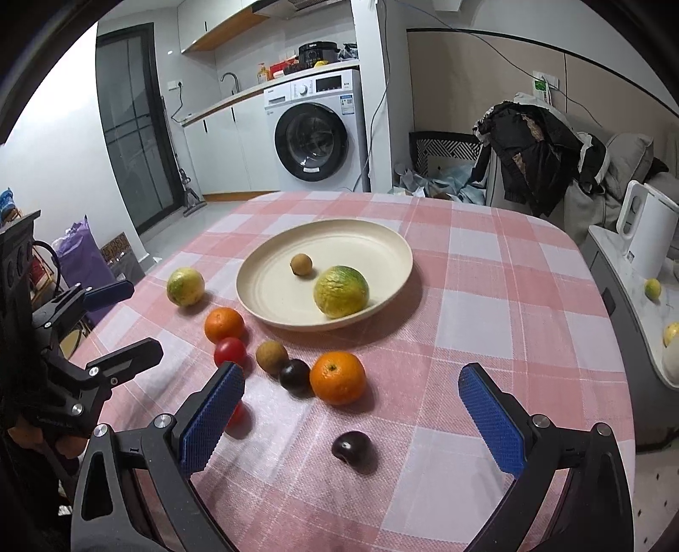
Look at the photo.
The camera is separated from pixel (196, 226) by 183.4 cm.
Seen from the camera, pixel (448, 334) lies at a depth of 22.5 cm.
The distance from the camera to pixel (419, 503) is 12.1 cm.
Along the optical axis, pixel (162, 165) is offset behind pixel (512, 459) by 170.0 cm.
